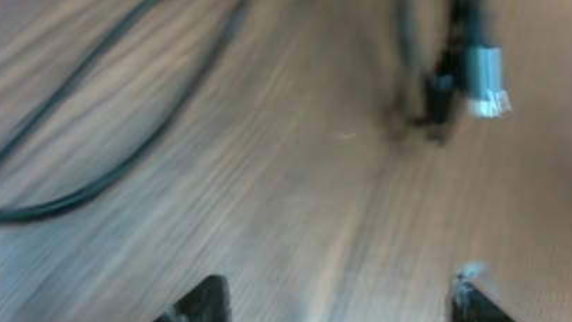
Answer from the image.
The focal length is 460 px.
From the viewpoint of this photo, point (538, 16) is 328mm away.
The scene depth at point (62, 297) is 183mm.
Between point (235, 214) and point (488, 279), the greater distance from the camera belongs to point (488, 279).
The actual distance between point (538, 16) and point (62, 297) is close to 353mm.
Point (284, 187) is at a depth of 223mm.
distance from point (128, 49) to point (250, 20) is roughly 63mm
Looking through the camera, point (250, 20) is about 242mm away.
The camera is separated from point (128, 49) by 217mm.
